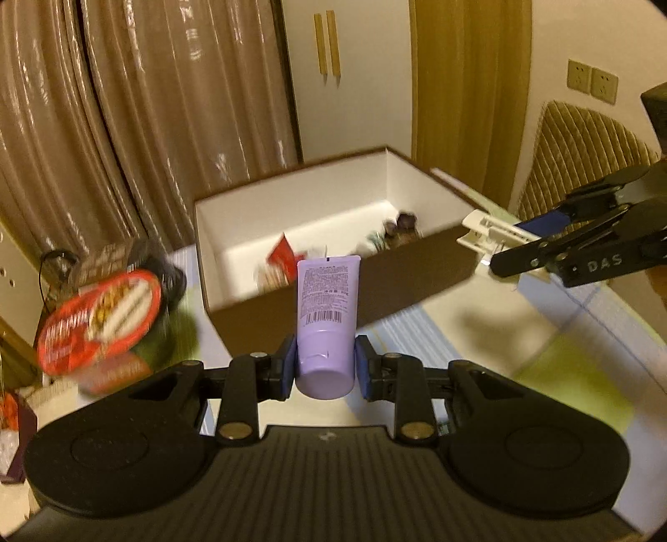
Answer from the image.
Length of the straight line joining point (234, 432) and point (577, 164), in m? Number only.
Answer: 0.983
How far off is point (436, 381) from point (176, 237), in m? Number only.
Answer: 1.531
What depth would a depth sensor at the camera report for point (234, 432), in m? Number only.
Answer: 0.060
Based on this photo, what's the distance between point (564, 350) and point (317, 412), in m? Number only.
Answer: 0.322
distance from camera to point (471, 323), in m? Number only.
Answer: 0.365
